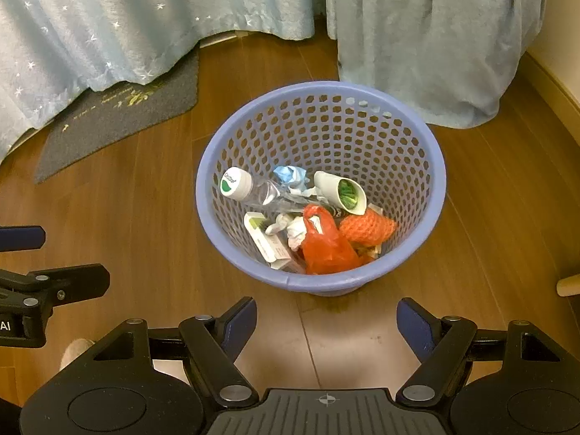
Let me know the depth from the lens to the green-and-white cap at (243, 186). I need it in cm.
around 32.4 centimetres

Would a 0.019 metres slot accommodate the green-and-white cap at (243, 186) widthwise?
nope

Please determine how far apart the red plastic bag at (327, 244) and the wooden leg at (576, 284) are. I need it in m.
around 0.395 metres

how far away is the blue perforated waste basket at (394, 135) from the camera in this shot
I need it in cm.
around 35.3 centimetres

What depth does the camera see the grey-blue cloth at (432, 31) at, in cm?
around 40.0 centimetres

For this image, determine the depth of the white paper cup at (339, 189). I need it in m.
around 0.366 metres

